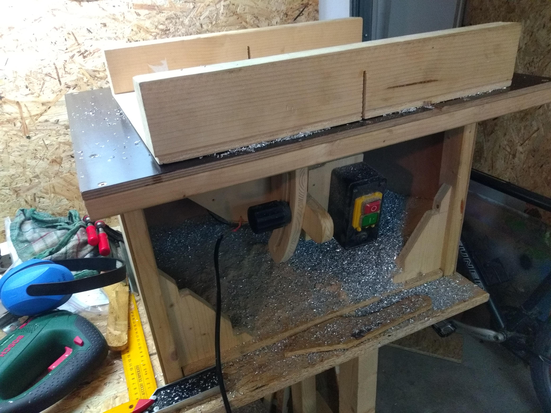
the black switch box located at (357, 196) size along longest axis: 12.3 centimeters
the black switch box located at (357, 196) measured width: 7.5 centimeters
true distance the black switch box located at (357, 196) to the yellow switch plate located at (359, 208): 1.9 centimeters
